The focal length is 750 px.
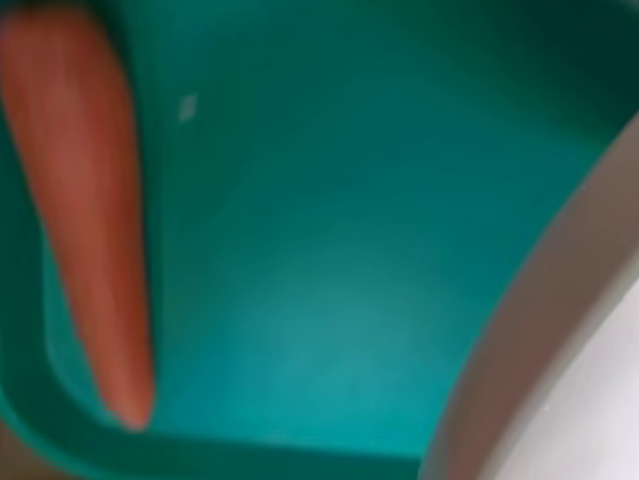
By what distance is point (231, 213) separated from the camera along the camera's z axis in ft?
0.76

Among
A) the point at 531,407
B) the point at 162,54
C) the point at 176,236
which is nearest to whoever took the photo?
the point at 531,407

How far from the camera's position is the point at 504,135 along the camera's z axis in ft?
0.72

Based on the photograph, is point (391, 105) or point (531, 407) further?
point (391, 105)

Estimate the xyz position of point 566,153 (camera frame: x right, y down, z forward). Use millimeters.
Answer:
(74, -26, 220)

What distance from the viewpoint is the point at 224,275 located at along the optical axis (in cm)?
24.0

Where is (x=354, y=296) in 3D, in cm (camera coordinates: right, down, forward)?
(1.2, 1.8, 24.3)

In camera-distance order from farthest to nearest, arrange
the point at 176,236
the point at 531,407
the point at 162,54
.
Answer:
the point at 176,236, the point at 162,54, the point at 531,407

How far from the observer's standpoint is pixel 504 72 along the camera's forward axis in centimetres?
21.1

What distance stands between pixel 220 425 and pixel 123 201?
0.10 metres

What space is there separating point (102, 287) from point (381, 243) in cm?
8.3

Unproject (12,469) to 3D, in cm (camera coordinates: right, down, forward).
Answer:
(-11.1, 8.4, 27.9)

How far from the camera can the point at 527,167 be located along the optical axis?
0.732ft

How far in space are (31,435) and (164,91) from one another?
12.1 cm

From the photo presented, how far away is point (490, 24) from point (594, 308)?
0.16 meters

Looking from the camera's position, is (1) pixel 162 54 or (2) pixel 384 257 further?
(2) pixel 384 257

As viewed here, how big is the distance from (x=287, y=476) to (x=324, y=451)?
0.63 inches

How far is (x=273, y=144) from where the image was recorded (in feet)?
0.73

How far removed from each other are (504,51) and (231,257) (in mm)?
101

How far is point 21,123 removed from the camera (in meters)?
0.20

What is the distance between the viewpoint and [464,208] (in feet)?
0.75

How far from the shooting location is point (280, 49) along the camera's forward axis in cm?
21.0

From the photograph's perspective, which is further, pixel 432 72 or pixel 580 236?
pixel 432 72
